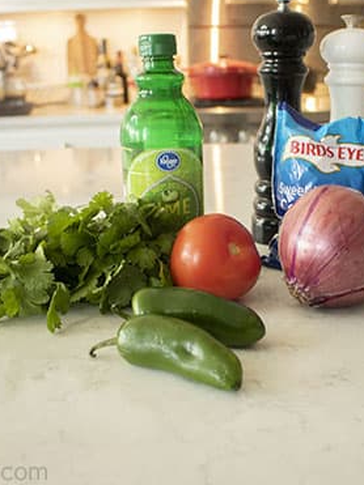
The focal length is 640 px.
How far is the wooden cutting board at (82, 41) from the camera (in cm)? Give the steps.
Endpoints: (81, 13), (81, 77)
Real span ≈ 32.6 cm
Span in pixels = 77 − 13 = 64 px
Depth = focal length × real span ÷ span in pixels = 640 × 32.6 ÷ 64 = 326.0 cm
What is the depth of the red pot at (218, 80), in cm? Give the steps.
Endpoints: (188, 75), (257, 75)
Real span ≈ 29.6 cm
Span in pixels = 257 − 188 = 69 px
Depth = focal length × real span ÷ span in pixels = 640 × 29.6 ÷ 69 = 274.6 cm
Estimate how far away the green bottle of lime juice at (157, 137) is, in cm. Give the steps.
Endpoints: (172, 34), (176, 212)
Real span ≈ 20.1 cm
Span in pixels = √((176 − 172)² + (212 − 34)²) = 178 px
Depth = focal length × real span ÷ span in pixels = 640 × 20.1 ÷ 178 = 72.3 cm
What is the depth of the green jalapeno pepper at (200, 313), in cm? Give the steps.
Endpoints: (137, 291), (265, 334)
Real span ≈ 11.5 cm
Span in pixels = √((265 − 137)² + (334 − 291)²) = 135 px
Depth = focal length × real span ÷ span in pixels = 640 × 11.5 ÷ 135 = 54.5 cm
